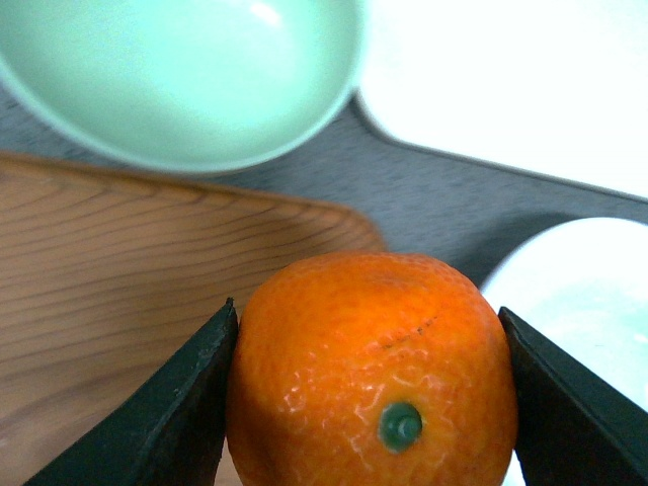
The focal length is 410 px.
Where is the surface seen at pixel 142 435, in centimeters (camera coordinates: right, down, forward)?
(-2.8, 2.8, 6.1)

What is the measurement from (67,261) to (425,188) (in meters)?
0.172

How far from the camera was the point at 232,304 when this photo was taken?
10.6 centimetres

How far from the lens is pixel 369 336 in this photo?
75 mm

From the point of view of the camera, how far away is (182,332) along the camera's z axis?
16.4 centimetres

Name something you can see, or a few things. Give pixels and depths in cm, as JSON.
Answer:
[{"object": "orange", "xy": [370, 370], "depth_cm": 7.2}]

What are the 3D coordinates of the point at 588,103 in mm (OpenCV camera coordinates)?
(177, -97, 267)

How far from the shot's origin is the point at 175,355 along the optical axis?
7.9 centimetres

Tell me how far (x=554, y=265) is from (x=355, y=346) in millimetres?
168

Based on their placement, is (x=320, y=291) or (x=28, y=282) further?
(x=28, y=282)

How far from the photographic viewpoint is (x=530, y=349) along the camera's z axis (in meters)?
0.084

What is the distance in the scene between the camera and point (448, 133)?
8.76 inches

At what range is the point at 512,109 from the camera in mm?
245

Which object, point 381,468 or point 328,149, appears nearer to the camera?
point 381,468

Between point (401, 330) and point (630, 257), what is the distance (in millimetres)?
206

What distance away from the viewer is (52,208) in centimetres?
15.7

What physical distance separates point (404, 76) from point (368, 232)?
0.095 meters
